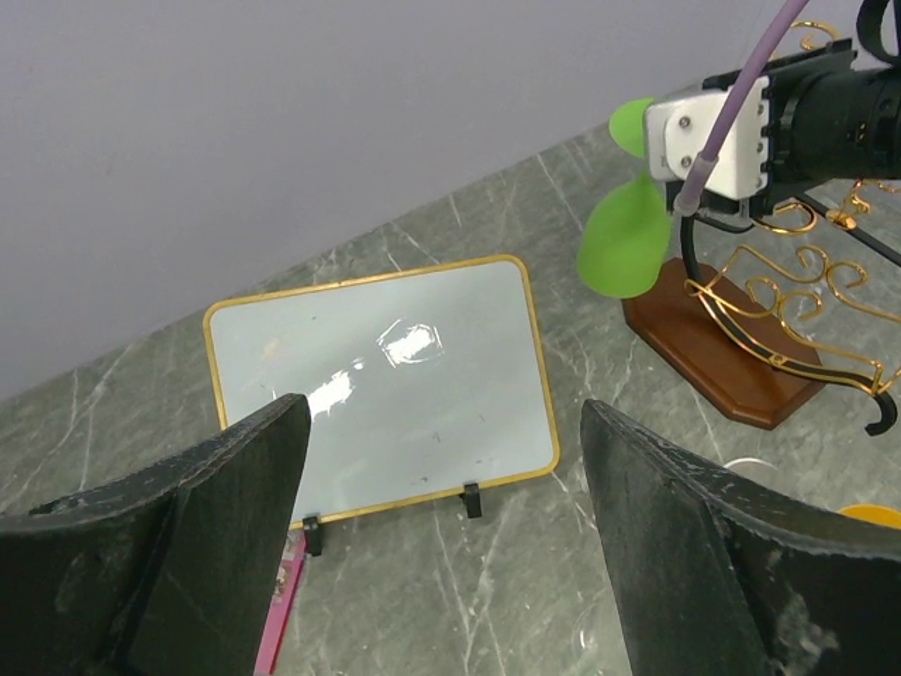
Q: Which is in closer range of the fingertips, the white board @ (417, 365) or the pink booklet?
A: The white board.
